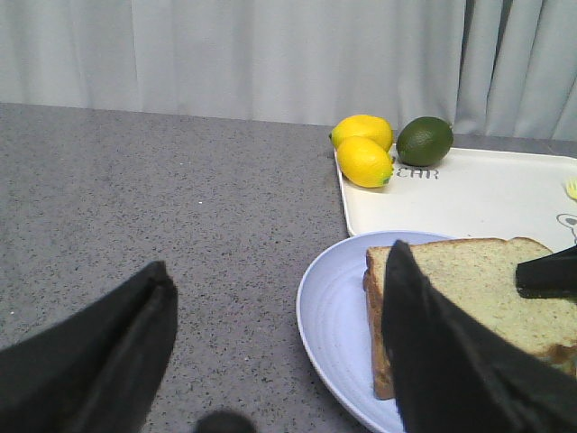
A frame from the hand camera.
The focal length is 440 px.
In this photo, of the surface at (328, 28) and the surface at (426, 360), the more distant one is the surface at (328, 28).
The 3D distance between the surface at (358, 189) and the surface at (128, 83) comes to 0.41m.
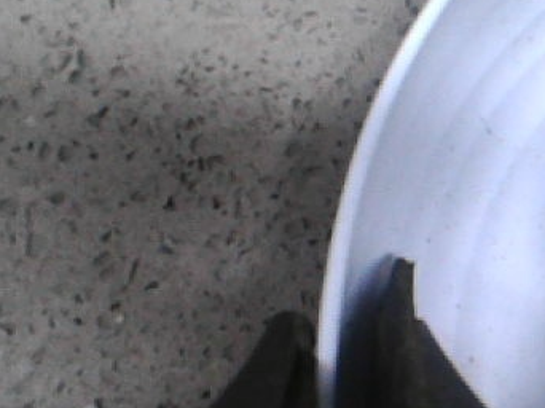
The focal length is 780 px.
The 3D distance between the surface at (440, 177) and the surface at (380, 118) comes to 0.03m.
